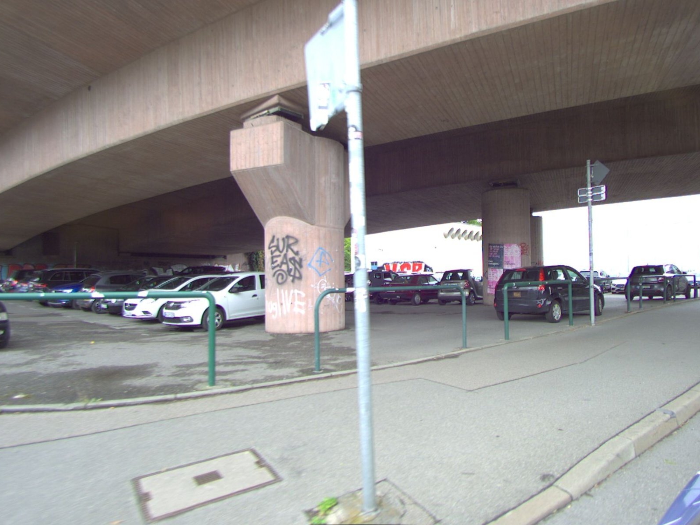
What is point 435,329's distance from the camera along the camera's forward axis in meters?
9.85

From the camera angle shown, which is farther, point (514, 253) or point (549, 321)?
point (514, 253)

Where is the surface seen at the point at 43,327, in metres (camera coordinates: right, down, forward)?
(-8.11, 1.64, 11.76)

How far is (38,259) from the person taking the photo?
36.4 m

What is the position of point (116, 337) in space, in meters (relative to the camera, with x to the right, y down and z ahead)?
(-5.11, 1.59, 9.70)

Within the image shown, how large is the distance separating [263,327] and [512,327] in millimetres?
6357

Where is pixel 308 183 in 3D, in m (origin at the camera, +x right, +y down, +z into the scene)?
(-0.93, -1.73, 9.93)

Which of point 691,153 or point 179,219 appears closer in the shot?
point 691,153

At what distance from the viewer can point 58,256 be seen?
123 feet

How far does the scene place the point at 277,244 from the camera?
33.9 ft

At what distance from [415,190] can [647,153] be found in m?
9.01

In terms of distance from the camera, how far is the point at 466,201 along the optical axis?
22525 millimetres

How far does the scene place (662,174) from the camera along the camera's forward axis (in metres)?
18.2

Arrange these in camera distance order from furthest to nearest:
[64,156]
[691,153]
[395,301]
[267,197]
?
1. [395,301]
2. [691,153]
3. [64,156]
4. [267,197]

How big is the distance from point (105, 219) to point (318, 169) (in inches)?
1296

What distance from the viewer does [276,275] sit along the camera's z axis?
33.8ft

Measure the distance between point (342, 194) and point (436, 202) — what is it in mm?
12531

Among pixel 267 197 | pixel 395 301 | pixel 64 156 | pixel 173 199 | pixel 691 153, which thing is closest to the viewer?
pixel 267 197

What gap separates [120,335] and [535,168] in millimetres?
15342

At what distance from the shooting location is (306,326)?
10088 mm

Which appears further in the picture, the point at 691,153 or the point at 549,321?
the point at 691,153

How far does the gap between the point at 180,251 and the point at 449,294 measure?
3280cm

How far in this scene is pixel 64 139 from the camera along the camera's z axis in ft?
44.4
